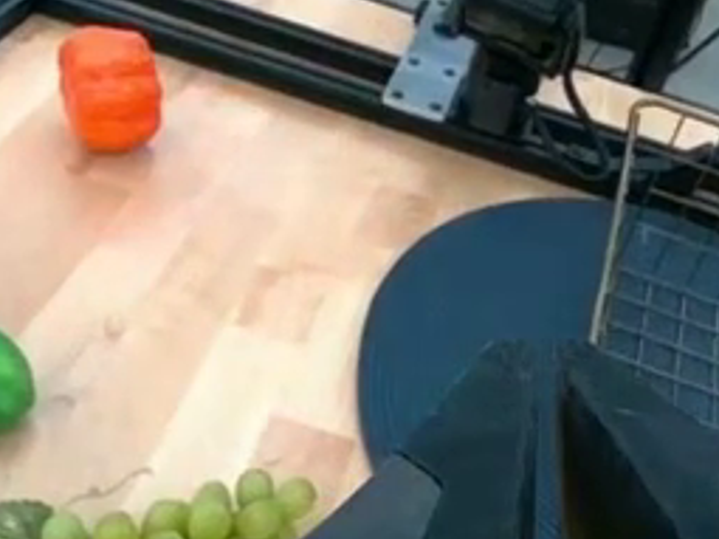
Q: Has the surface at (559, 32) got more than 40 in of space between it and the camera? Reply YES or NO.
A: NO
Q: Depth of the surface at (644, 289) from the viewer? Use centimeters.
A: 61.3 cm
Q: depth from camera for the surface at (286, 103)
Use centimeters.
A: 69.8 cm
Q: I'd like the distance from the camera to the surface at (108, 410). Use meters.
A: 0.484 m
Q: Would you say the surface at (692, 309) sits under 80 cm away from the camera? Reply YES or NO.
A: YES
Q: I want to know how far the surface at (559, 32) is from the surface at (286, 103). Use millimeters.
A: 212 mm
